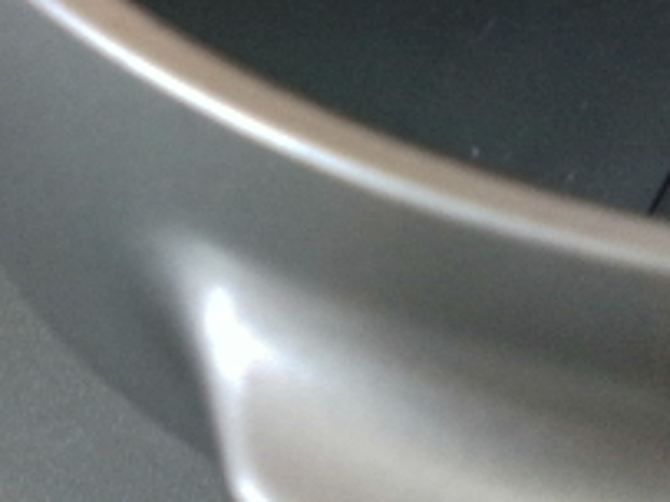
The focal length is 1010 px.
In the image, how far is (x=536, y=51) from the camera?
0.182 m

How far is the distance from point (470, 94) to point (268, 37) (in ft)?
0.129

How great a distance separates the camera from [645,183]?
204 millimetres

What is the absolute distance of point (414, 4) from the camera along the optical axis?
6.92 inches

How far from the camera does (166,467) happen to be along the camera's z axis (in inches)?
12.86

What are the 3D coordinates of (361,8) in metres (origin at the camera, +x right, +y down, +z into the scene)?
(0.005, -0.043, 0.177)

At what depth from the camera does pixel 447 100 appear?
19.1 cm

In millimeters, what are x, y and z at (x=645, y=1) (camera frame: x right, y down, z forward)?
(53, -42, 174)

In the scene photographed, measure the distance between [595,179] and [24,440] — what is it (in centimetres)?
21.4

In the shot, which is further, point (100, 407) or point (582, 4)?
point (100, 407)

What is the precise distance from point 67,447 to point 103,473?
0.017 meters

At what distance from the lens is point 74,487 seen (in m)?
0.321

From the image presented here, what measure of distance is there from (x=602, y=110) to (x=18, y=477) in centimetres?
22.4

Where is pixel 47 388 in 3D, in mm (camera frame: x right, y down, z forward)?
(-99, 47, 347)

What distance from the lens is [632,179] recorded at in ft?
0.669

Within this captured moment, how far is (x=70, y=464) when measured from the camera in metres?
0.327

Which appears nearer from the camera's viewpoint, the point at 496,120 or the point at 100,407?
the point at 496,120

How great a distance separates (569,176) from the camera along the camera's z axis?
8.02 inches

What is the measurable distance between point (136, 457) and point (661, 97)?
211mm
